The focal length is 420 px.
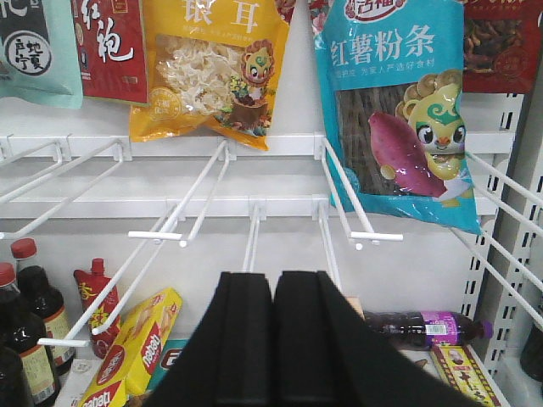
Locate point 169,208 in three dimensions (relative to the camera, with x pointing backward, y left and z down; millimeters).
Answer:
(-629, 152, 32)

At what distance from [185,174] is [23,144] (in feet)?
0.741

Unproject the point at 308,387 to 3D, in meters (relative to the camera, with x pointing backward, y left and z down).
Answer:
(-0.076, -0.007, 0.036)

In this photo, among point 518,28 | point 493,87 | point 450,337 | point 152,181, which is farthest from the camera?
point 450,337

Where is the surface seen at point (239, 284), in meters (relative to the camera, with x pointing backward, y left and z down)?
(-0.109, 0.008, 0.026)

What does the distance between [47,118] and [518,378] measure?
0.884 m

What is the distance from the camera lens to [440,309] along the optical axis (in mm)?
735

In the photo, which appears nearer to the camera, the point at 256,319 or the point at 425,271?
the point at 256,319

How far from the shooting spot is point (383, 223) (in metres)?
0.672

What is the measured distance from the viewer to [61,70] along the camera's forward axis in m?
0.308

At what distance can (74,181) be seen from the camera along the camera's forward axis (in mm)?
640

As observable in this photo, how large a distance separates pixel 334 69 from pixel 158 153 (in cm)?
27.0

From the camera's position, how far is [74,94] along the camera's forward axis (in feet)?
1.039

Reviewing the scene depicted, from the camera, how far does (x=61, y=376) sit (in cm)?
66.4

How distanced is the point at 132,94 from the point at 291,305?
459 millimetres

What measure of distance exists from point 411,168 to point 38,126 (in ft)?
1.690

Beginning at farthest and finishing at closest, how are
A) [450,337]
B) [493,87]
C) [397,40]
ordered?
[450,337]
[493,87]
[397,40]

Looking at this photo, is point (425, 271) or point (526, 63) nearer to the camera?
point (526, 63)

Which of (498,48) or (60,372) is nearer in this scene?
(498,48)

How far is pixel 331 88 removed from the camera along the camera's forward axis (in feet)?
1.798

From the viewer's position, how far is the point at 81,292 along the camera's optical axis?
0.681m

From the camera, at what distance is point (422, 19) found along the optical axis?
1.452 feet

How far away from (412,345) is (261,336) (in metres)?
0.693
